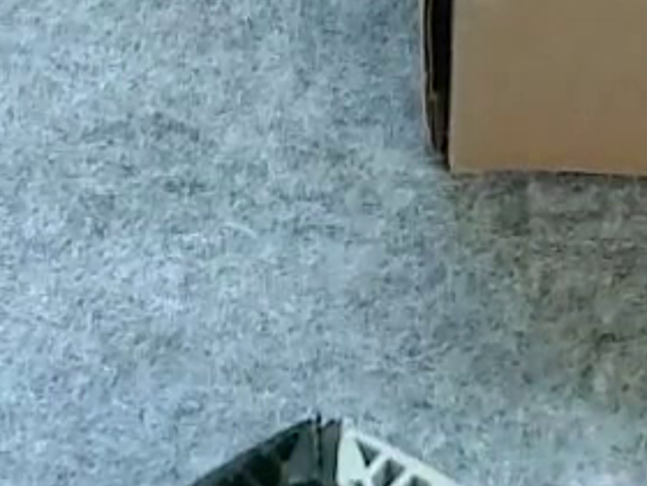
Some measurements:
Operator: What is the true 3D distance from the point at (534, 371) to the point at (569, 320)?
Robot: 10 mm
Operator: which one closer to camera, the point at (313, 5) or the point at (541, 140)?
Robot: the point at (541, 140)
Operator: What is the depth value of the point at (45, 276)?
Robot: 171 mm
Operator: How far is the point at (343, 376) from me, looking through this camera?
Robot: 160 mm
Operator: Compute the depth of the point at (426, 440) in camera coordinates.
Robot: 155 mm
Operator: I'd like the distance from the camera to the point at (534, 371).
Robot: 157 mm
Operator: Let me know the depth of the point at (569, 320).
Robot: 159 mm
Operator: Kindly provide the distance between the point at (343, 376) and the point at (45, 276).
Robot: 51 mm
